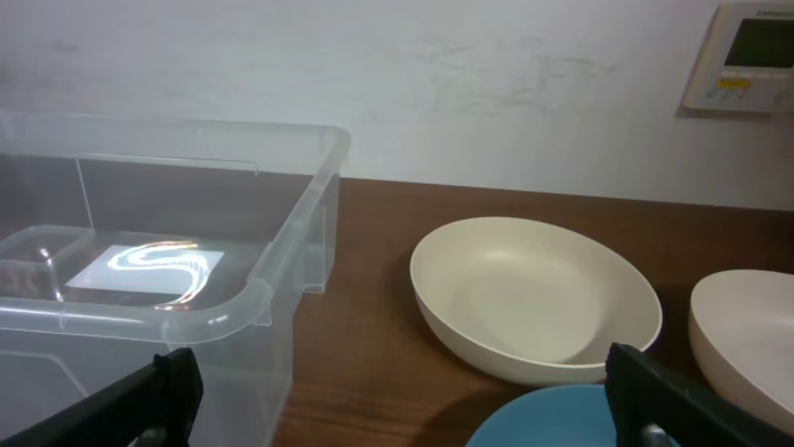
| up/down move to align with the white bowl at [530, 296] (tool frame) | 15.6 centimeters down |
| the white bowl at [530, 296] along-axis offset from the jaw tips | 25.4 centimeters |
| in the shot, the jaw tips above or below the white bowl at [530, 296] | below |
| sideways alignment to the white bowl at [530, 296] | 13.1 centimeters to the right |
